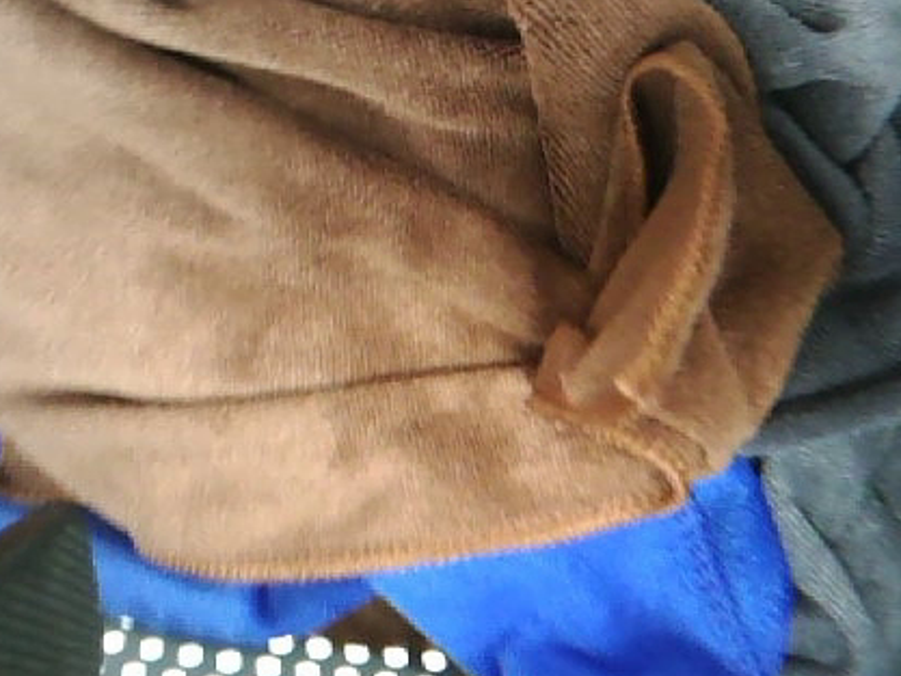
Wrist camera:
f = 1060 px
From the gripper's fingertips, is the towel at (290, 236) at most 220 mm away in a straight line?
1) No
2) Yes
2)
Which way, left or right, should the towel at (290, 236) be dragged across the image to reach the blue cloth at (612, 644)?
1) left
2) right
2)
So if the arm pushes the gripper 41 mm forward, do the fingertips end up past the blue cloth at (612, 644) or not?
1) No
2) Yes
1)
Judging by the image, which way, down or up, should the blue cloth at (612, 644) go to reach the towel at (290, 236)?
1) down
2) up
2)
